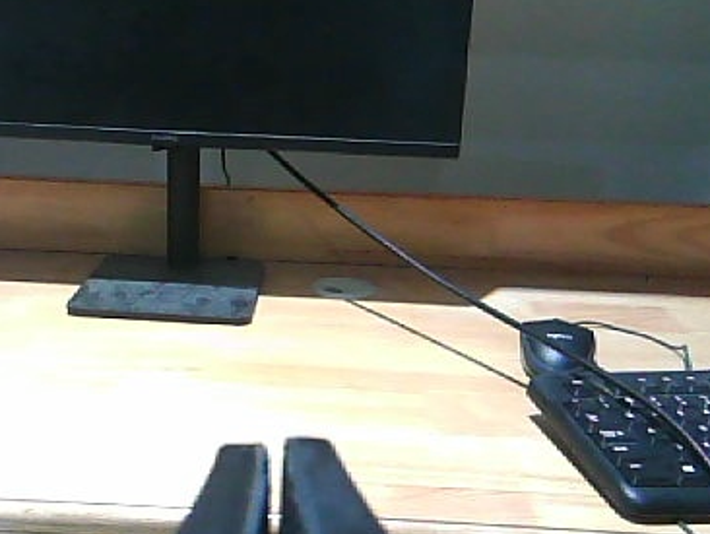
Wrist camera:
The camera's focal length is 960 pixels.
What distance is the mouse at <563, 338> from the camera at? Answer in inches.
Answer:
Close to 32.9 inches.
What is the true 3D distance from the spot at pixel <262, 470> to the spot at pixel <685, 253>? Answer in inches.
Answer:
Roughly 41.9 inches in a straight line.
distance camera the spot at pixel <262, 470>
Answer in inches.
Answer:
4.2 inches from the camera.
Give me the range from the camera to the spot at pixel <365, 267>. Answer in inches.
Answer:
I'd estimate 41.7 inches.
